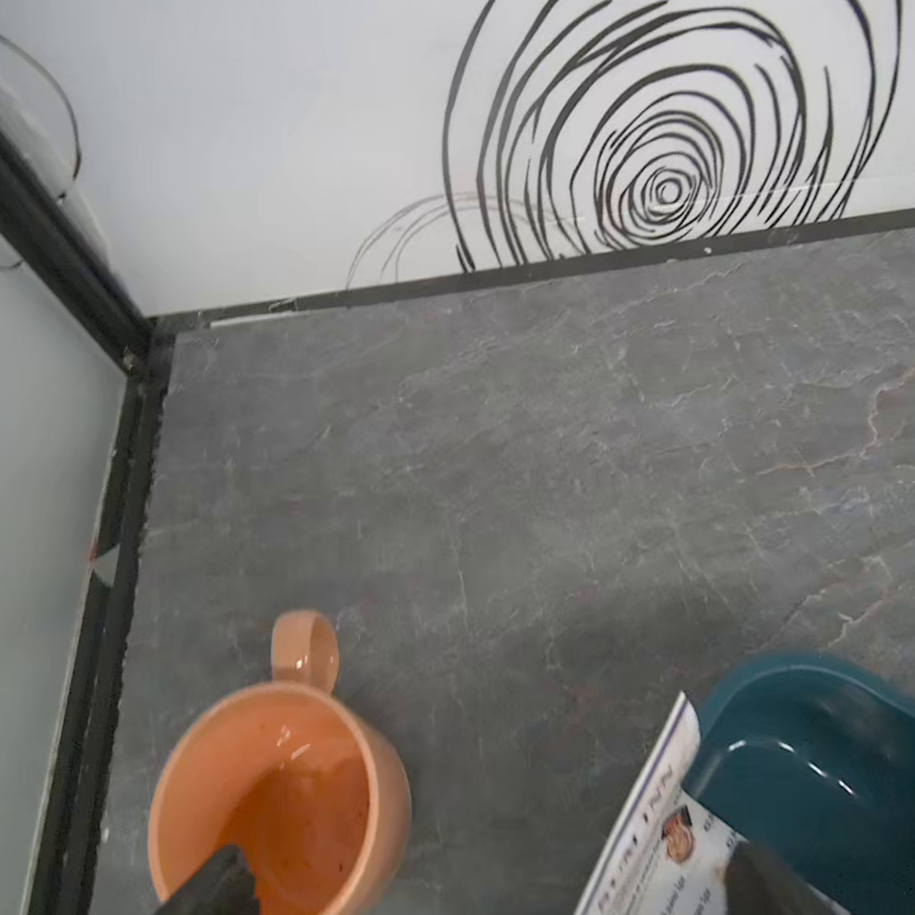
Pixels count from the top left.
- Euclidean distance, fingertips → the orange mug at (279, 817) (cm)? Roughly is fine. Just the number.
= 25
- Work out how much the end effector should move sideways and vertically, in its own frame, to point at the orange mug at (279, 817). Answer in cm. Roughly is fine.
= left: 10, down: 17
